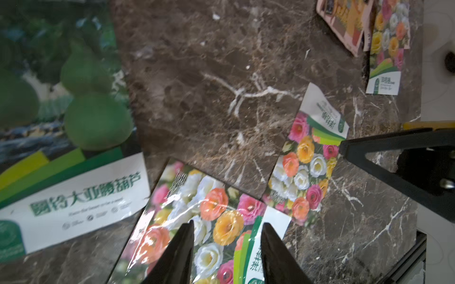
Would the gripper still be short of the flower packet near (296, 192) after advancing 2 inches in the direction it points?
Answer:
Yes.
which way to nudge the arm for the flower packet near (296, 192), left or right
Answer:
Right.
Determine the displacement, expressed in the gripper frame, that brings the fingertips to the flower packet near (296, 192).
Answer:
3.9 inches right, 2.9 inches down and 4.2 inches forward.
